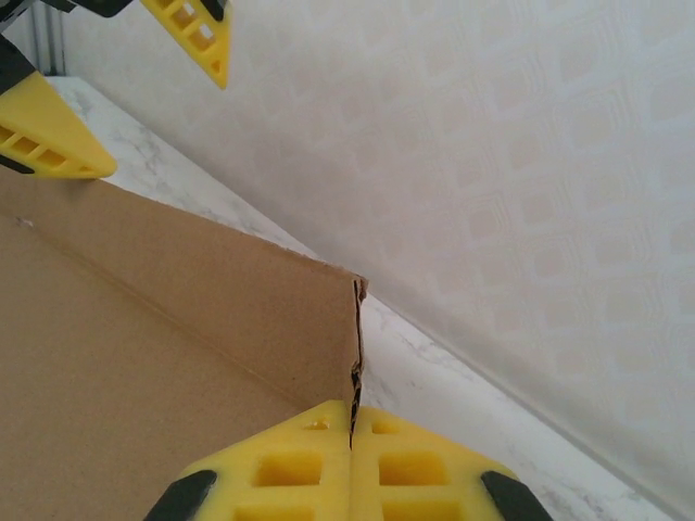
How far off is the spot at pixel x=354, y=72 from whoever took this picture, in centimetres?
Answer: approximately 38.8 centimetres
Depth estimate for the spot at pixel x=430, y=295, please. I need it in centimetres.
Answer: approximately 43.4 centimetres
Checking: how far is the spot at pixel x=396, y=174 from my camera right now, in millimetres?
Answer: approximately 403 millimetres
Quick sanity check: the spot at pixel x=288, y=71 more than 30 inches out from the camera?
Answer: no
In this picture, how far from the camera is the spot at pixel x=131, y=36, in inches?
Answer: approximately 21.5 inches
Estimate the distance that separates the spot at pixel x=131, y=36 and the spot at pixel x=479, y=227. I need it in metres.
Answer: approximately 0.503 metres
